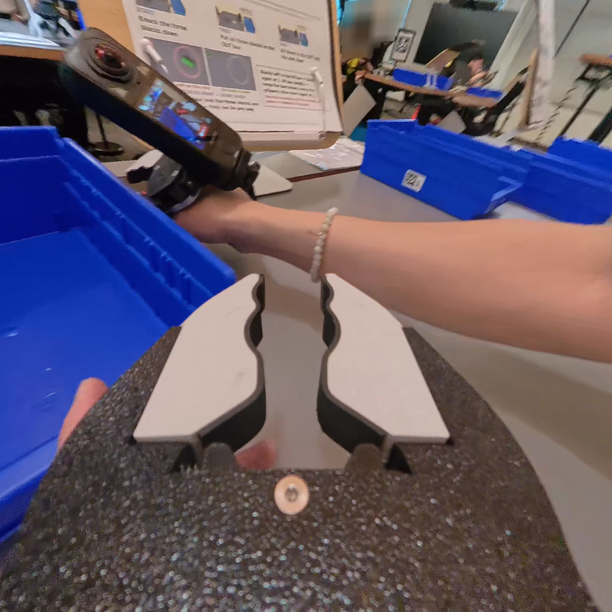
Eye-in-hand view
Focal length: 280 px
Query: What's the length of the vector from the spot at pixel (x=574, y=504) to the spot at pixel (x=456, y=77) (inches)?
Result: I'd say 215.2 in.
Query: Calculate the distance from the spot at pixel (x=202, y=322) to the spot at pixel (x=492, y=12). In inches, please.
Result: It comes to 309.1 in.
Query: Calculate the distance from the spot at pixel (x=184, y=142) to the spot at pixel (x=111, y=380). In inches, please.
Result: That's roughly 7.0 in.
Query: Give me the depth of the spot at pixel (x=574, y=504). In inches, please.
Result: Close to 8.1 in.
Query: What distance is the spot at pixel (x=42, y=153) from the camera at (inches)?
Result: Estimated at 10.3 in.
